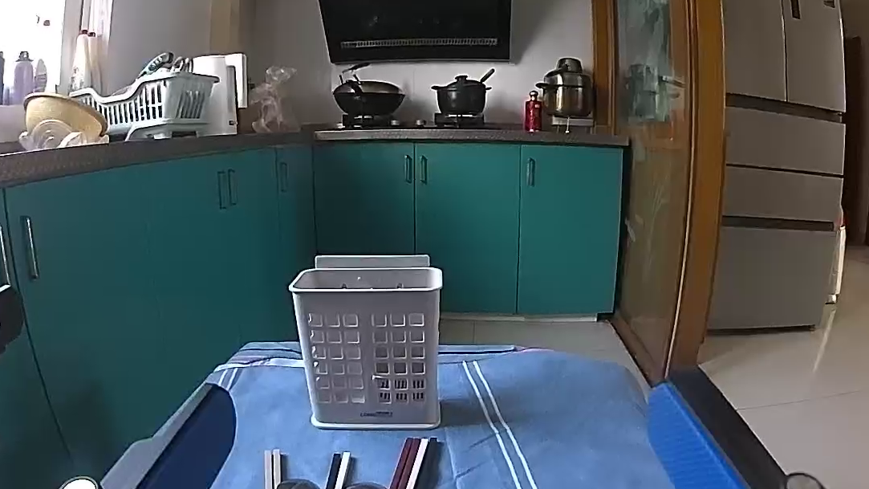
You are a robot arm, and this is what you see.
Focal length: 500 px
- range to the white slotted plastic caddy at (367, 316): 46.4 cm.
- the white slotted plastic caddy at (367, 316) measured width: 13.6 cm.
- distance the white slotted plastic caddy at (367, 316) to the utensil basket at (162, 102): 99.3 cm.
